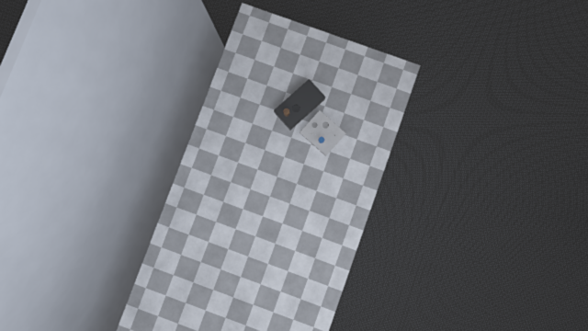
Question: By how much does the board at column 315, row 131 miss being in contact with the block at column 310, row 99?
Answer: 1.4 centimetres.

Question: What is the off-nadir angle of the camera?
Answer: 4 deg.

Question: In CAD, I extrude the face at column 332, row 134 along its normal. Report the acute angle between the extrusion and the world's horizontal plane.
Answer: 90 deg.

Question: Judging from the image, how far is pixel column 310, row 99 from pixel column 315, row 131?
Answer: 9.0 centimetres.

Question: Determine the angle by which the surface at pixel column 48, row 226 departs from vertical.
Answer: 0 deg.

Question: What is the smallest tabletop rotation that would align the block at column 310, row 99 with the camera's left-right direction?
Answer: 42 deg.

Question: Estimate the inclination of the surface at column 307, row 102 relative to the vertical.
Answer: 90 deg.

